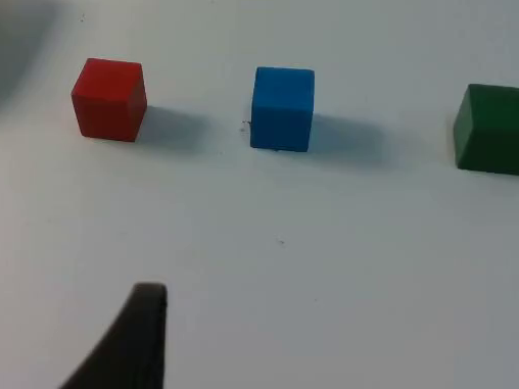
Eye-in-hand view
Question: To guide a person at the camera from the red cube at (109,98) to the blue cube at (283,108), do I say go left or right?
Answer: right

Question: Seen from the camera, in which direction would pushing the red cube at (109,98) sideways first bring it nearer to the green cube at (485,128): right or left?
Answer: right

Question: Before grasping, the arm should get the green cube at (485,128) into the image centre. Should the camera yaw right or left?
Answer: right

